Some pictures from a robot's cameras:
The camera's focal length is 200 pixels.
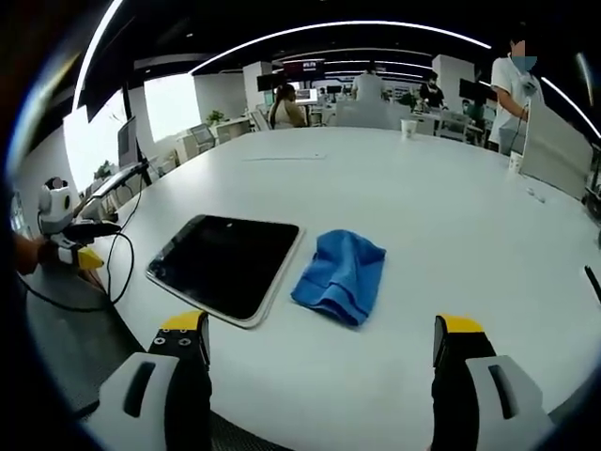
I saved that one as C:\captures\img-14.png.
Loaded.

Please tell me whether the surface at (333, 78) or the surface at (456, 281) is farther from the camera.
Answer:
the surface at (333, 78)
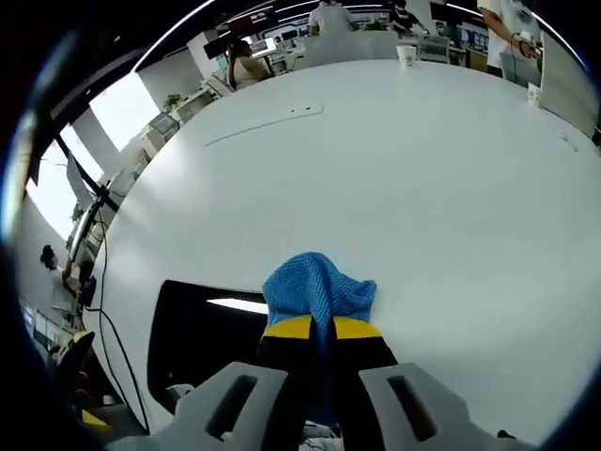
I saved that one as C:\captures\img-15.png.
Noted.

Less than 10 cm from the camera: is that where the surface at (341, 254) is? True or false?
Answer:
false
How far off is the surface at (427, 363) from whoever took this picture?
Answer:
9 cm
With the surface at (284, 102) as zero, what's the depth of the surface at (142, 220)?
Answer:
-12 cm
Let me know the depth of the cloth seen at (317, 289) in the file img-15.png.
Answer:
11 cm
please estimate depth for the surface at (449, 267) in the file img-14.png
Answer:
20 cm
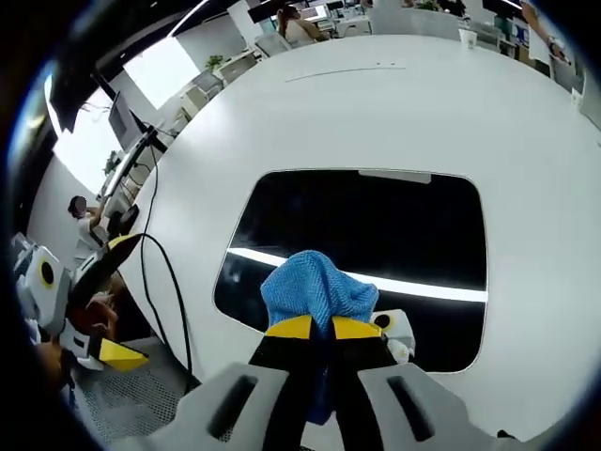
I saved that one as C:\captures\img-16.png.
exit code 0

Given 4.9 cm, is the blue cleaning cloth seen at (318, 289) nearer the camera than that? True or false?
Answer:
false
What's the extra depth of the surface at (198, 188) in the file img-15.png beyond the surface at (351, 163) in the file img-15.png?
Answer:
7 cm
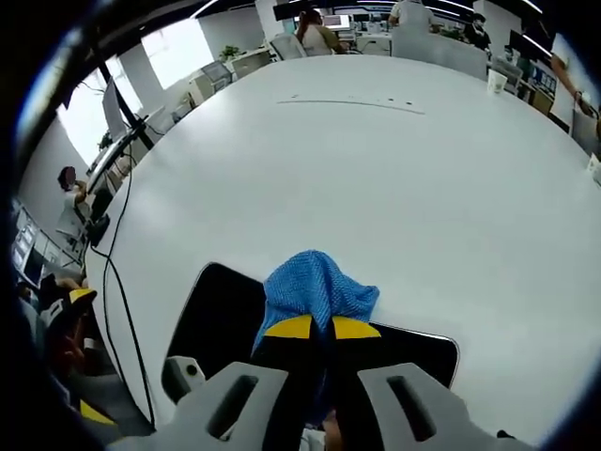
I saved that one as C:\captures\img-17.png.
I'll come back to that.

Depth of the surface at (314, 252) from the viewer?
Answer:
12 cm
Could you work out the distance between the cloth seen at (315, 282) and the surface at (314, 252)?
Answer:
2 cm
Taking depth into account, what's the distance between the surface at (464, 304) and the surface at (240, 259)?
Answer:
20 cm
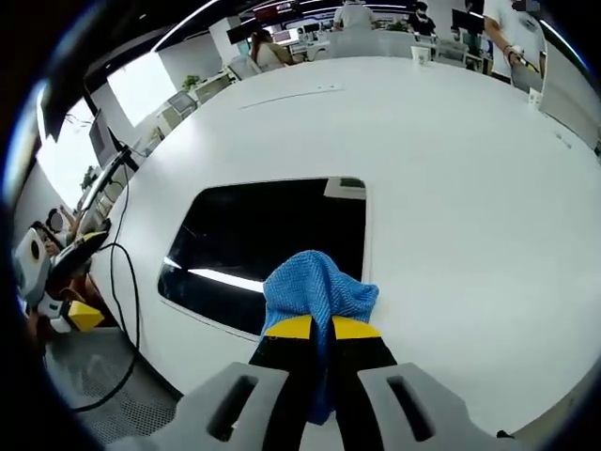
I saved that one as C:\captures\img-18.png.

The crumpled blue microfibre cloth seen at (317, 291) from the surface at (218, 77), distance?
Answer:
413 cm
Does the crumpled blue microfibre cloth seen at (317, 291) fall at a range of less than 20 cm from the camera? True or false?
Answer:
true
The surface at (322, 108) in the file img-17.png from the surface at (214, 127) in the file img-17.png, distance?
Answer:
25 cm
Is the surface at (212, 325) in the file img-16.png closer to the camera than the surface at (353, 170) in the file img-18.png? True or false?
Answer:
true
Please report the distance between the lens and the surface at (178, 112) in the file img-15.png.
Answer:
248 cm
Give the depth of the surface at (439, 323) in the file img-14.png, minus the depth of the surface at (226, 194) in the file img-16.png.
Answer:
-16 cm
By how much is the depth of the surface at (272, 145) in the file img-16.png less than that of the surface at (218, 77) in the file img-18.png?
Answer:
232 cm
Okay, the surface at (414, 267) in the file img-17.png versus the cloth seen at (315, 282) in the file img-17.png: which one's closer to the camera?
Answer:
the cloth seen at (315, 282) in the file img-17.png
